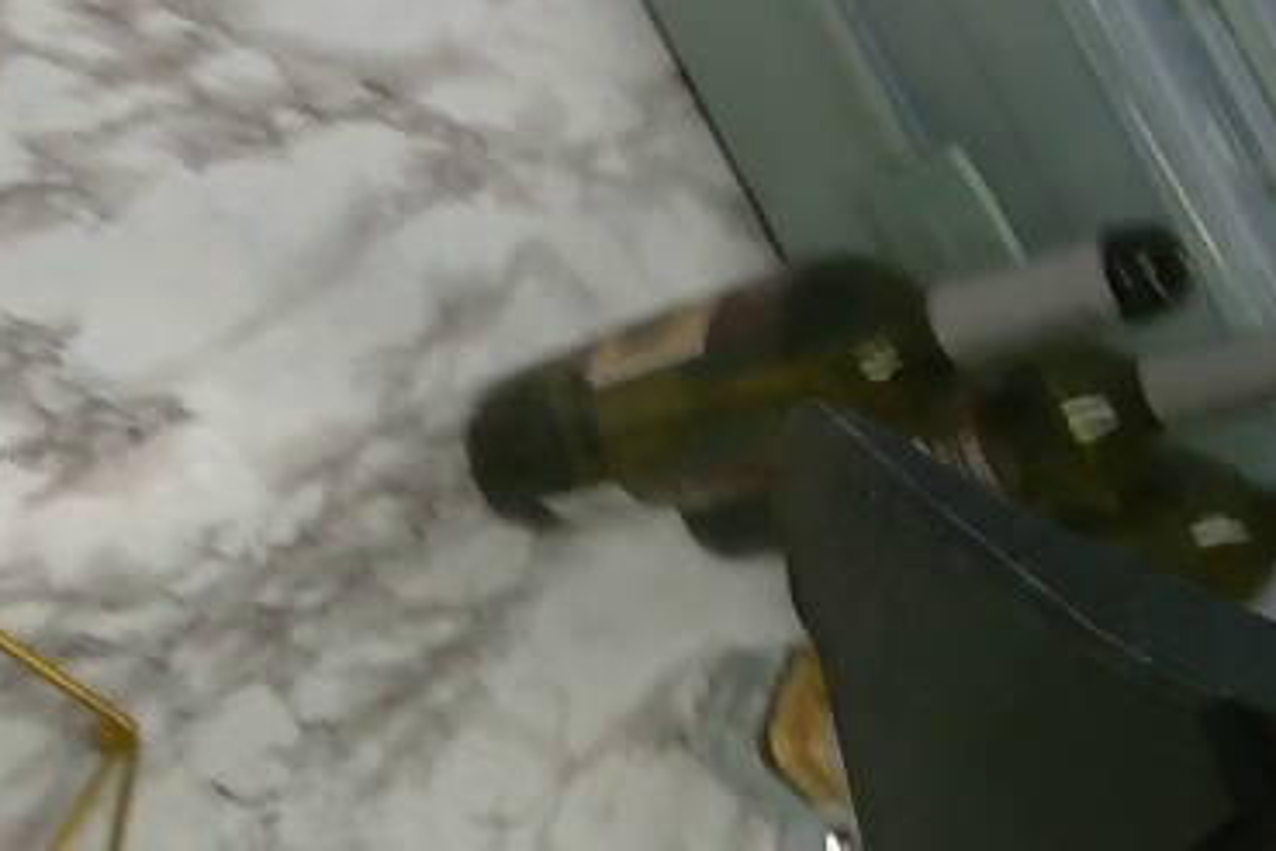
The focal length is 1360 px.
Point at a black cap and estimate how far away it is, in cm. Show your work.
Position in the image: (1142, 257)
Endpoints: (1130, 227), (1164, 310)
Size in the image = sqrt((1164 - 1130)^2 + (310 - 227)^2) = 90 px
Actual size ≈ 2.5 cm
Depth = focal length * actual size / size in the image = 1360 * 2.5 / 90 = 37.8 cm
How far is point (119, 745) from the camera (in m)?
0.462
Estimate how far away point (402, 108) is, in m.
0.619
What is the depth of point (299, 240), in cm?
56.6
